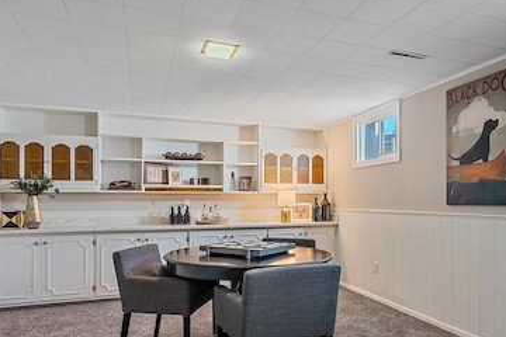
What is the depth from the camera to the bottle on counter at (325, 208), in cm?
571.9
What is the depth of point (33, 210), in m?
4.520
